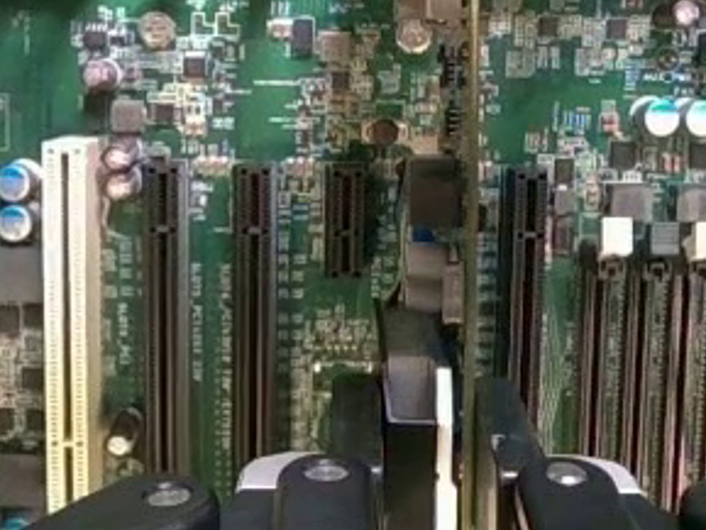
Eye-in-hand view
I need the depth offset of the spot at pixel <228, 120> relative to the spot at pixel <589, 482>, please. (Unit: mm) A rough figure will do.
104 millimeters.

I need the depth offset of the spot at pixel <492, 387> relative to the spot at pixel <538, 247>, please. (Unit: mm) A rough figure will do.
-67 millimeters.

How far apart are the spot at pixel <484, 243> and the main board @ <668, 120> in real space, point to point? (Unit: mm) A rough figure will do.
50 millimeters.

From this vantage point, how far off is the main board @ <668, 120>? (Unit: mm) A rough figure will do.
214 millimeters.

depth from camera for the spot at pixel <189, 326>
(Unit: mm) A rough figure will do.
226 millimeters.

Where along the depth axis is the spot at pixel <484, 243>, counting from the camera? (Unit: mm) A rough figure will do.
224 millimeters.

